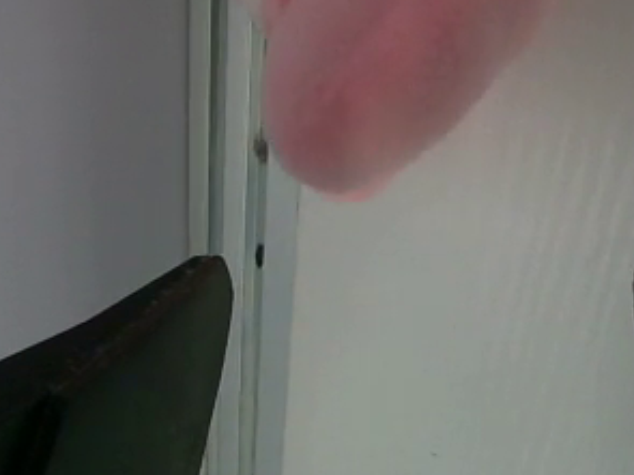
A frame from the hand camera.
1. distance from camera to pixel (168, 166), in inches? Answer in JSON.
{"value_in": 13}
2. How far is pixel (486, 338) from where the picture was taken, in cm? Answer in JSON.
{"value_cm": 24}
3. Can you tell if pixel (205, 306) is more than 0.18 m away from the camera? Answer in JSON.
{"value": false}
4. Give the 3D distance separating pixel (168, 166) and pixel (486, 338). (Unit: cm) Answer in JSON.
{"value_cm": 14}
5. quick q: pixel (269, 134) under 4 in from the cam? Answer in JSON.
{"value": false}
